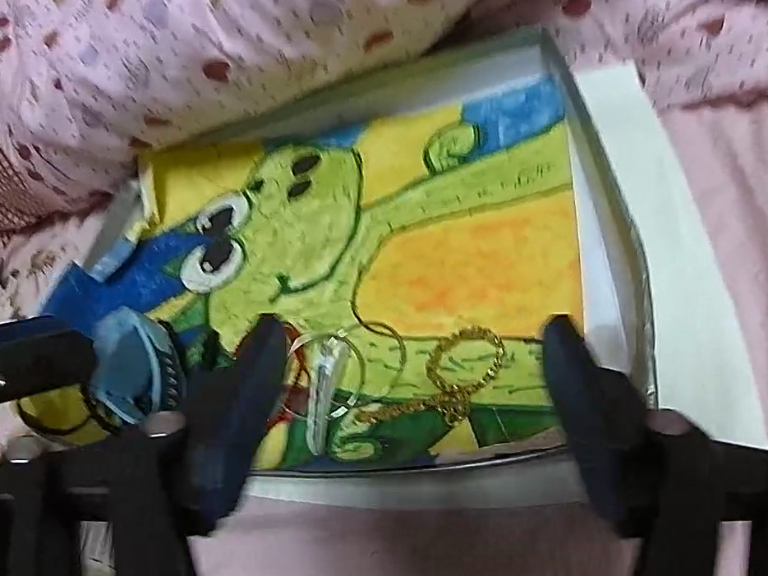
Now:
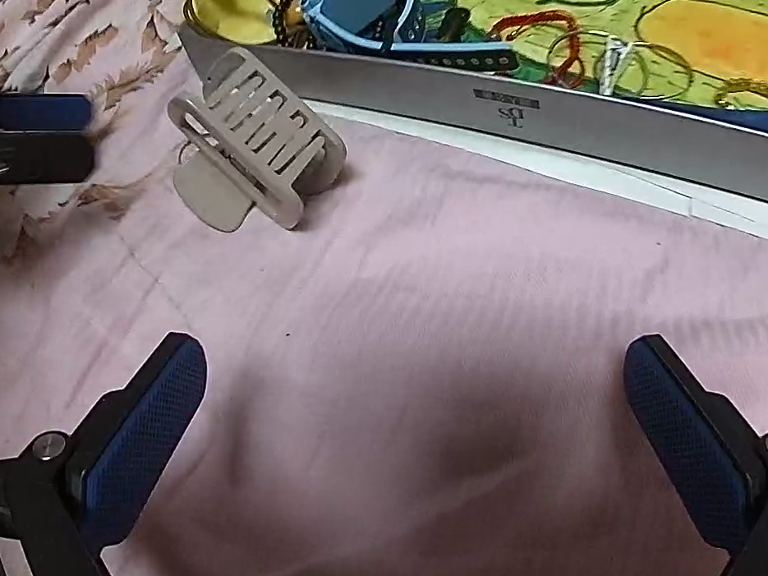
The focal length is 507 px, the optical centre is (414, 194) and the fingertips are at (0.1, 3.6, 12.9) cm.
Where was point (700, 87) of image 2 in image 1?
[413, 360]
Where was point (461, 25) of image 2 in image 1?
[215, 353]
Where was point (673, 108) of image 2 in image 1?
[356, 467]
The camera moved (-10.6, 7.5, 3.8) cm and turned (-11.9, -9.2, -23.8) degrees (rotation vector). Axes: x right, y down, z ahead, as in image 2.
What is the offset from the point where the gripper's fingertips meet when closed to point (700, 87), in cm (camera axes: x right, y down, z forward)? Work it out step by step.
Match in image 1: (413, 360)
Lens distortion: too large to triangulate
Estimated depth ≈ 18.4 cm
Right of the camera ≈ 11.9 cm
Down from the camera ≈ -4.5 cm
From the fingertips = (right, down, depth) − fingertips = (11.9, -4.5, 18.4) − (0.1, 3.6, 12.9) = (11.8, -8.1, 5.5) cm
If I closed now, would that point be between the fingertips? no
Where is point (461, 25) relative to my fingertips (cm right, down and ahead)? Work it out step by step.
Match in image 1: (215, 353)
Lens distortion: too large to triangulate
Estimated depth ≈ 24.0 cm
Right of the camera ≈ 2.3 cm
Down from the camera ≈ -8.3 cm
From the fingertips = (right, down, depth) − fingertips = (2.3, -8.3, 24.0) − (0.1, 3.6, 12.9) = (2.2, -11.9, 11.1) cm
If I closed now, would that point be between the fingertips? no
